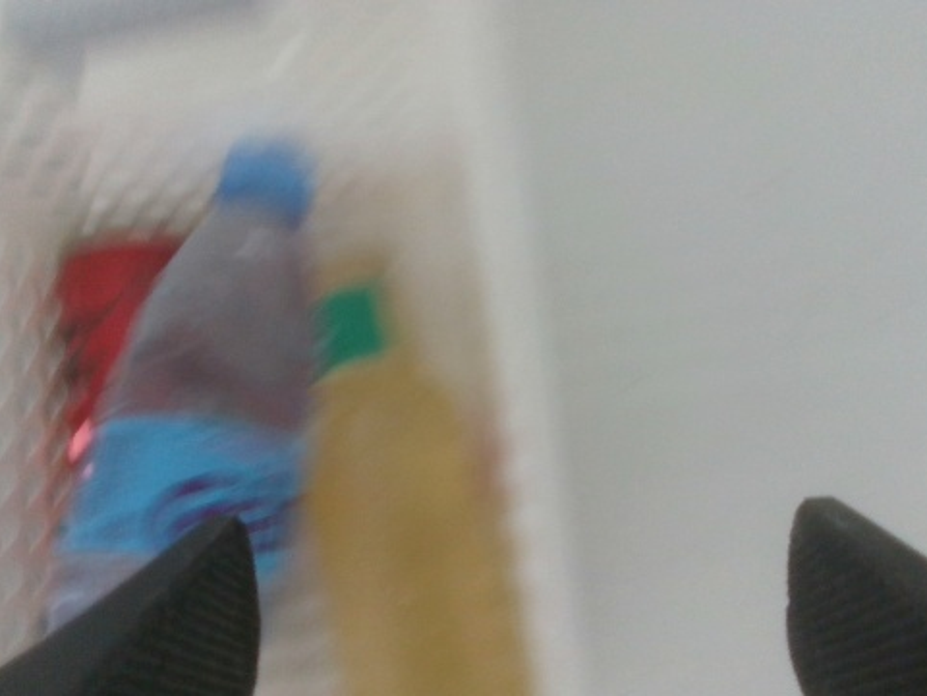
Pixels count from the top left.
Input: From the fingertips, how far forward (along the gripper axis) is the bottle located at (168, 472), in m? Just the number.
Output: 0.13
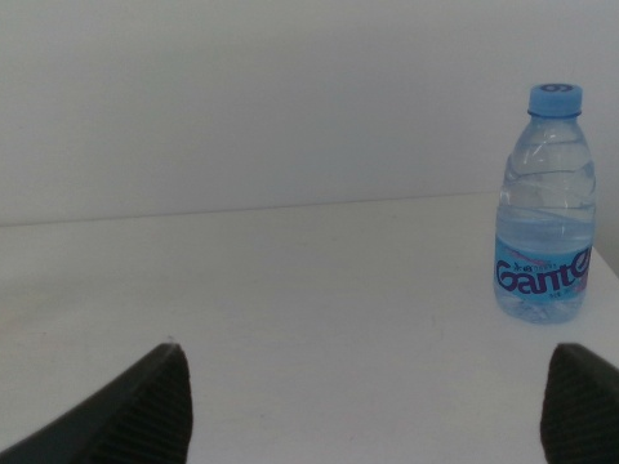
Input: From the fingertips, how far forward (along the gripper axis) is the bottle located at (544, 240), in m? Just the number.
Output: 0.26
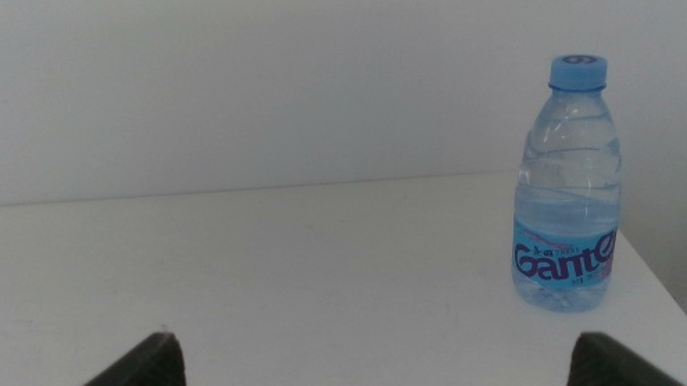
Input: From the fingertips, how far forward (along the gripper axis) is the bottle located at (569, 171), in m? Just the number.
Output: 0.26
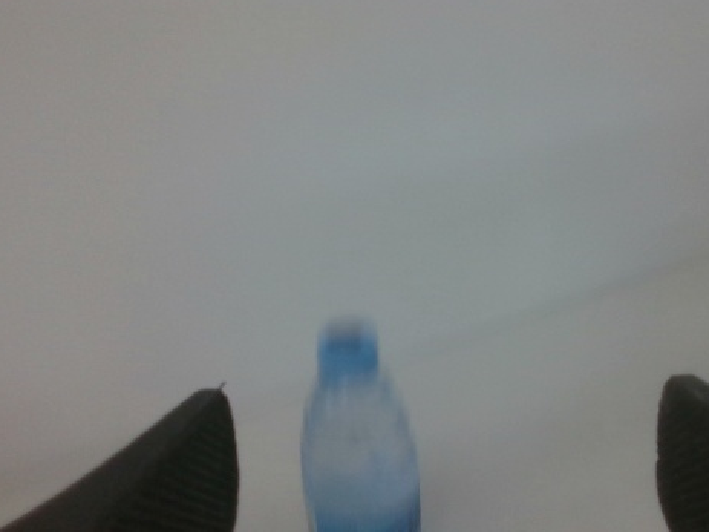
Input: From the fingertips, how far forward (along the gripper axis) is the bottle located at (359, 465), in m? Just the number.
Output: 0.19
